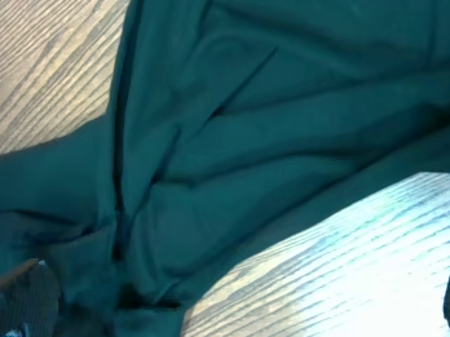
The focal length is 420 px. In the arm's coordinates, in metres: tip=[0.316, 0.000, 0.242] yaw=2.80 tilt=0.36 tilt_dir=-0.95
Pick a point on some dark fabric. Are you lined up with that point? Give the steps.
Dark fabric: at (348, 58)
Spot straight below the gripper: (346, 108)
Error right in the image ≈ 0.000 m
Error up in the image ≈ 0.037 m
Image right, in the arm's axes = (cos(yaw), sin(yaw)) = (cos(2.80), sin(2.80)) = (-0.942, 0.335)
Image up, in the arm's axes = (-sin(yaw), cos(yaw)) = (-0.335, -0.942)
Move = error right * image right + error up * image up = 0.000 * (-0.942, 0.335) + 0.037 * (-0.335, -0.942) = (-0.012, -0.035) m
Target = tip + move = (0.316, 0.000) + (-0.012, -0.035) = (0.304, -0.035) m
Length of the move = sqrt((-0.012)^2 + (-0.035)^2) = 0.037 m
Lined up (within 0.02 m)? 0.037 >= 0.02, so no
